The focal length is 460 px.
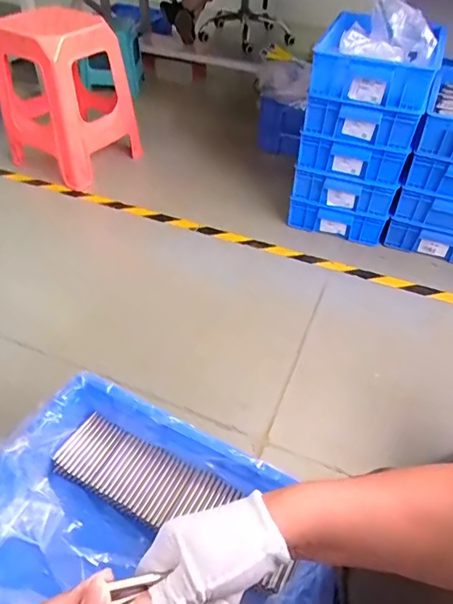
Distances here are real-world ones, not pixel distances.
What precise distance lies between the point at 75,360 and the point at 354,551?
832 millimetres

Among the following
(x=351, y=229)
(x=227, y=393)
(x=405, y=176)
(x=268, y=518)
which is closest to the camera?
(x=268, y=518)

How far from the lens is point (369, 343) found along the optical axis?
1.22 metres

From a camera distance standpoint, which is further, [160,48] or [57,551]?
[160,48]

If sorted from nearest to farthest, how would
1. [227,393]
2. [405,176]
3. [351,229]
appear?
[227,393], [405,176], [351,229]

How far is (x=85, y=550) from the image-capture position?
603 millimetres

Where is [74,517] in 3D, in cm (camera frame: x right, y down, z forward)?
(-21.2, 30.1, 63.6)

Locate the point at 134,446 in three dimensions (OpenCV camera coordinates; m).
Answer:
(-0.137, 0.216, 0.682)

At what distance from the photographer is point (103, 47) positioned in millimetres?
1373

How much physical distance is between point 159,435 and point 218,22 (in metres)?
2.39

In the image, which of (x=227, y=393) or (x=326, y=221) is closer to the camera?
(x=227, y=393)

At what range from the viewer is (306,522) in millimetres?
328

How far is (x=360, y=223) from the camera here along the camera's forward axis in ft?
4.45

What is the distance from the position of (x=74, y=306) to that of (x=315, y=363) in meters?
0.62

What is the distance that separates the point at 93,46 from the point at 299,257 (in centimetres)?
84.3

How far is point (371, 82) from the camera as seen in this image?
1.06m

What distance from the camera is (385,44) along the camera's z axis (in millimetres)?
1073

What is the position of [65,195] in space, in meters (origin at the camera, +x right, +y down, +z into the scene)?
(-0.522, -0.344, 1.504)

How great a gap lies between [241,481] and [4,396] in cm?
67.5

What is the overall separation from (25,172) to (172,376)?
3.490ft

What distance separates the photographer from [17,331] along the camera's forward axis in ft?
3.72

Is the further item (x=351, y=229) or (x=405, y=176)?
(x=351, y=229)

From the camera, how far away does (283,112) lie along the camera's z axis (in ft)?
5.10
